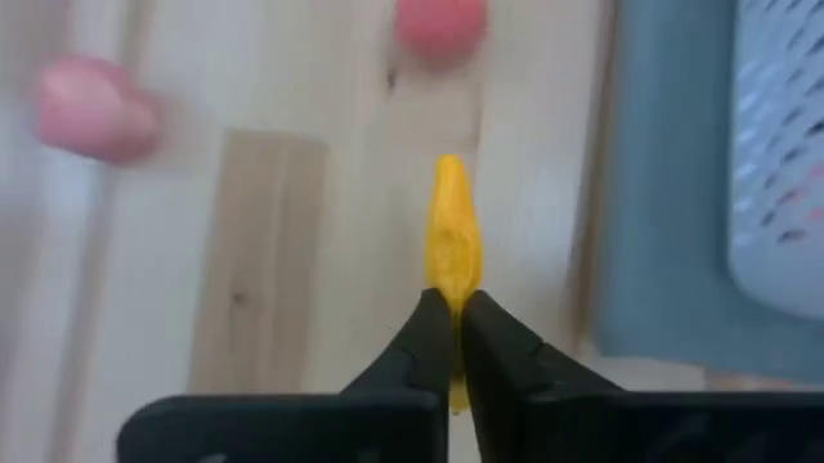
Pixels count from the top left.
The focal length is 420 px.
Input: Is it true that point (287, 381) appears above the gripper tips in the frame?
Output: No
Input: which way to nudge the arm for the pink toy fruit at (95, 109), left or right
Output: Left
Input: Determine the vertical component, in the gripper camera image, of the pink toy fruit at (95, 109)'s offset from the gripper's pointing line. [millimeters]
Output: Up: 47 millimetres
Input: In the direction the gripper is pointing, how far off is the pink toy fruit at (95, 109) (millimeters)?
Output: About 33 millimetres
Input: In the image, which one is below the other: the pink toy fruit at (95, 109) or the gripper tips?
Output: The gripper tips
